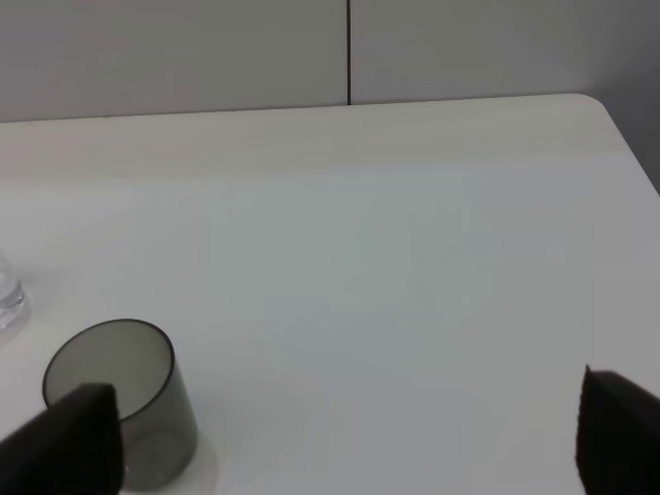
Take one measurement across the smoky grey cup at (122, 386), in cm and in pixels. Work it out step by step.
Real size ≈ 10.6 cm
Opposite edges: (75, 335), (190, 460)
Apparent size = sqrt((190 - 75)^2 + (460 - 335)^2) = 170 px
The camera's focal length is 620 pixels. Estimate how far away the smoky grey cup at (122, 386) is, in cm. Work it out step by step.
Distance from the camera = focal length * real size / apparent size = 620 * 10.6 / 170 = 38.7 cm
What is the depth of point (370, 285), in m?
0.503
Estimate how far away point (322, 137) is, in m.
0.657
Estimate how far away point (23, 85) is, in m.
0.678
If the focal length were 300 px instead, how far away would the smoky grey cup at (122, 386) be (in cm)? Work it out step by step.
Distance from the camera = focal length * real size / apparent size = 300 * 10.6 / 170 = 18.7 cm
